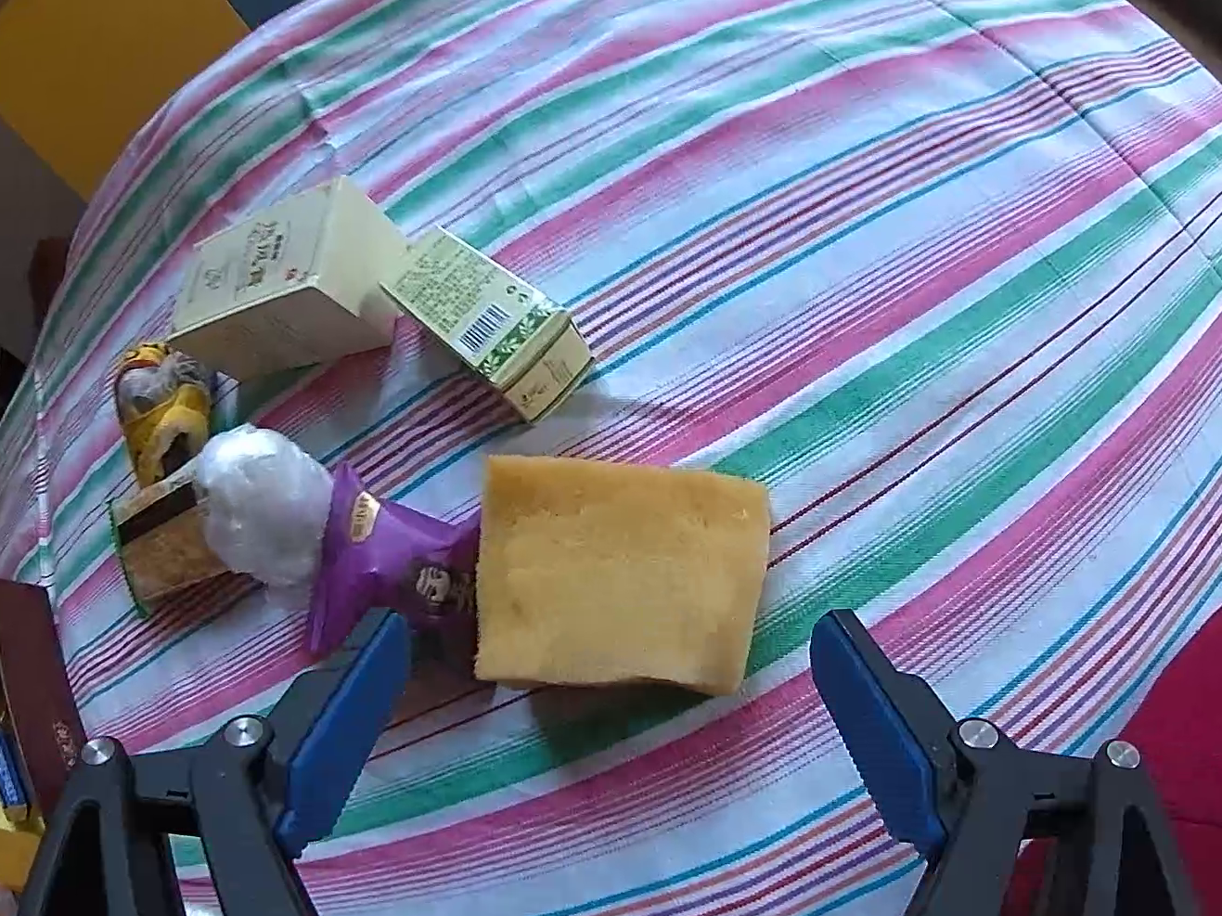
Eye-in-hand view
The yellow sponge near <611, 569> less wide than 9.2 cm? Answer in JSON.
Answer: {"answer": true}
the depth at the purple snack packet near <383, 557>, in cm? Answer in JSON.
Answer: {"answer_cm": 14.1}
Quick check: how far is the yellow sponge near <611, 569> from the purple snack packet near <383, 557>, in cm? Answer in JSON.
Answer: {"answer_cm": 6.1}
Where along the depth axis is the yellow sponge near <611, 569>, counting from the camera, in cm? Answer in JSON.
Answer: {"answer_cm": 13.0}
